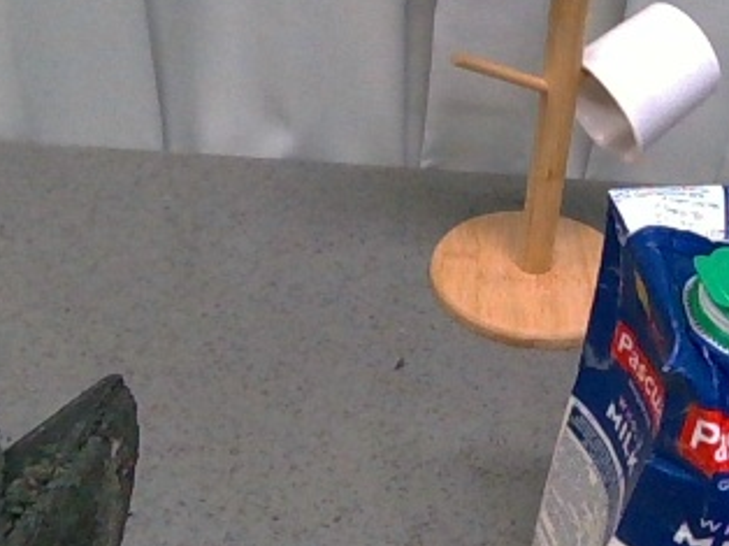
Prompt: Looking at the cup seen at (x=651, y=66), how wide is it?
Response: roughly 8.6 centimetres

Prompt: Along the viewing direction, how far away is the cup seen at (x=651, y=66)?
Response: roughly 50.7 centimetres

